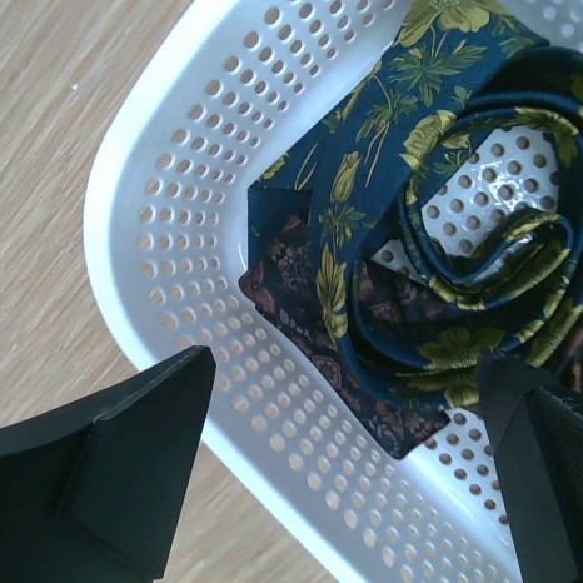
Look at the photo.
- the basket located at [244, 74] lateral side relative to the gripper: Left
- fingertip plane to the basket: 11 centimetres
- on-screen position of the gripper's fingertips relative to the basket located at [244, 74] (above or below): Below
